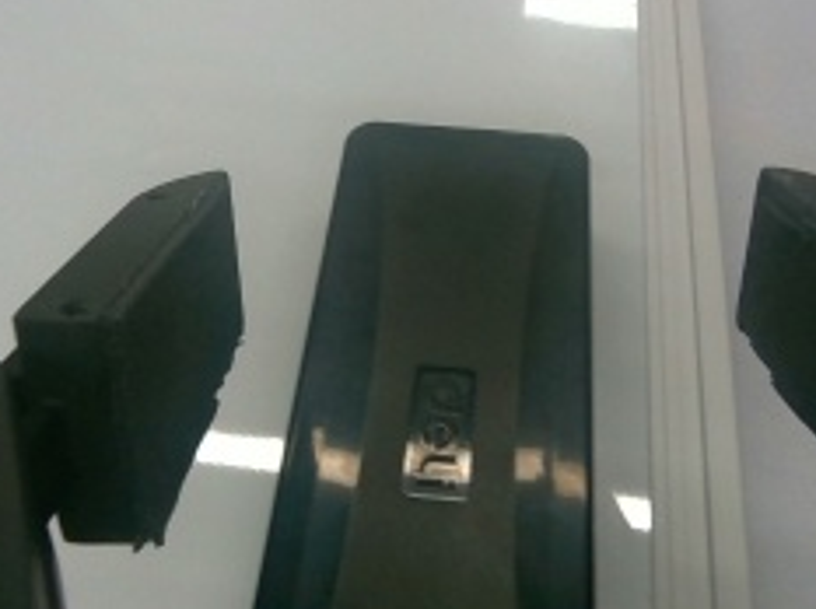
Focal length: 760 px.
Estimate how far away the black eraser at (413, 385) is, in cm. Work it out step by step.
True size: about 5.0 cm
Edge pixels: (299, 385), (590, 385)
Apparent size = 590 - 299 = 291 px
Distance = focal length * true size / apparent size = 760 * 5.0 / 291 = 13.1 cm
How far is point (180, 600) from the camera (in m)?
0.142
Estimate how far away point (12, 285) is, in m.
0.178
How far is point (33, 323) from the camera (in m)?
0.069
